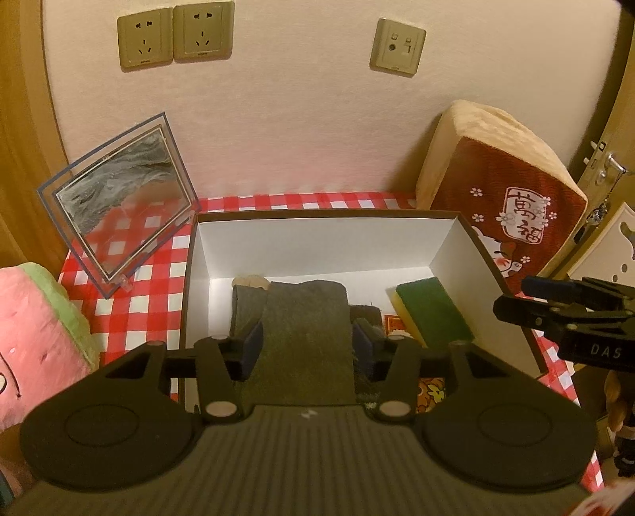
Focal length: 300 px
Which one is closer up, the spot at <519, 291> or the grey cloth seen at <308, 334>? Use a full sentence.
Comparing how far the spot at <519, 291> and the grey cloth seen at <308, 334> are from the camera, the nearer is the grey cloth seen at <308, 334>.
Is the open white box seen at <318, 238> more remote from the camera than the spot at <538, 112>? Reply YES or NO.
NO
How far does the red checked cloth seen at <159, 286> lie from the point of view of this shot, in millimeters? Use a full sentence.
From the viewpoint of this photo, the red checked cloth seen at <159, 286> is 369 mm away.
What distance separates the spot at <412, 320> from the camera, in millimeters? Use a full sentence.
As far as I can tell, the spot at <412, 320> is 349 mm from the camera.
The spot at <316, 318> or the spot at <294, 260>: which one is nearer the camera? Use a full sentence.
Looking at the spot at <316, 318> and the spot at <294, 260>, the camera sits closer to the spot at <316, 318>.
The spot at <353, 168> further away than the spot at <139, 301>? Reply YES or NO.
YES
